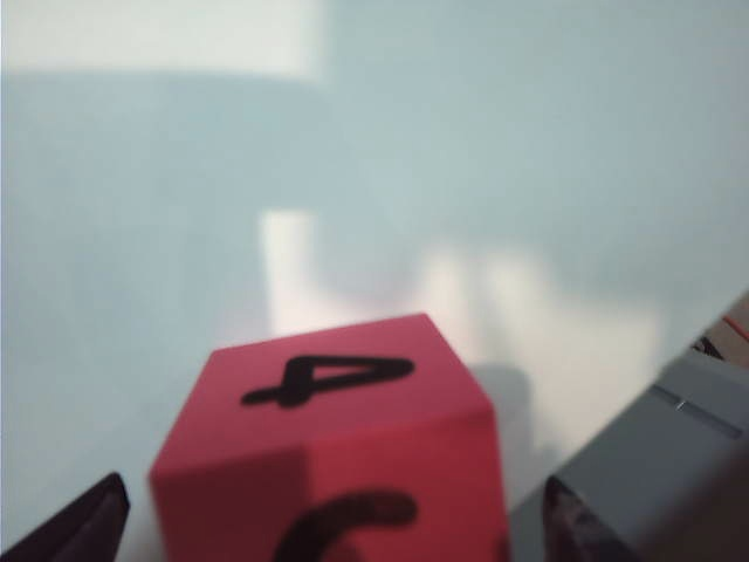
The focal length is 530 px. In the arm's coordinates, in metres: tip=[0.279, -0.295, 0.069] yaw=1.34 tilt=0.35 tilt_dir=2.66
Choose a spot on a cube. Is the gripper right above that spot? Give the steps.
Cube: at (334, 450)
Spot straight below the gripper: (332, 495)
Gap right in the image ≈ 0.000 m
Gap up in the image ≈ 0.016 m
Image right, in the arm's axes = (cos(yaw), sin(yaw)) = (cos(1.34), sin(1.34)) = (0.229, 0.973)
Image up, in the arm's axes = (-sin(yaw), cos(yaw)) = (-0.973, 0.229)
Move = gap right × image right + gap up × image up = 0.000 × (0.229, 0.973) + 0.016 × (-0.973, 0.229) = (-0.016, 0.004) m
Goal = tip + move = (0.279, -0.295) + (-0.016, 0.004) = (0.263, -0.291) m
Distance to move = √((-0.016)² + 0.004²) = 0.016 m
Lined up (within 0.02 m)? 0.016 < 0.02, so yes
